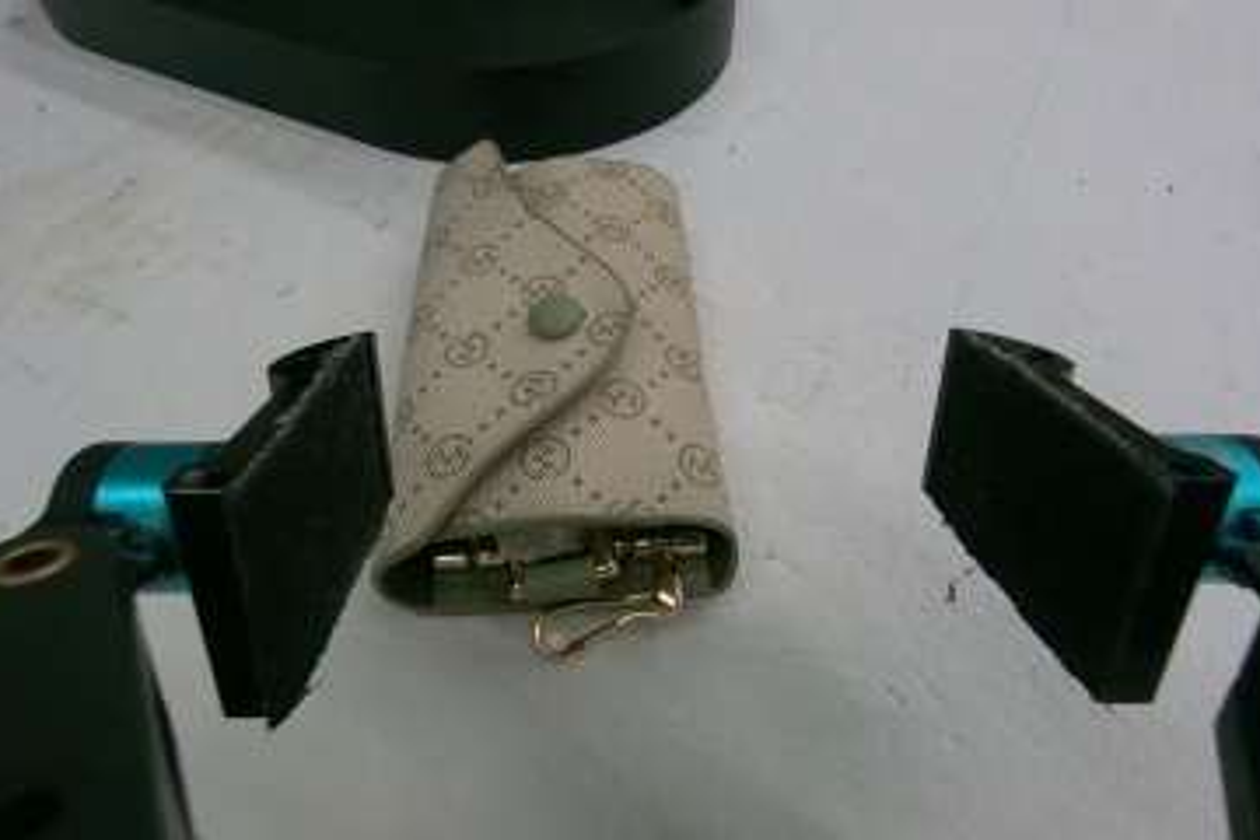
Not the length, the width: how wide is the beige patterned key pouch? -> Approx. 5.7 centimetres
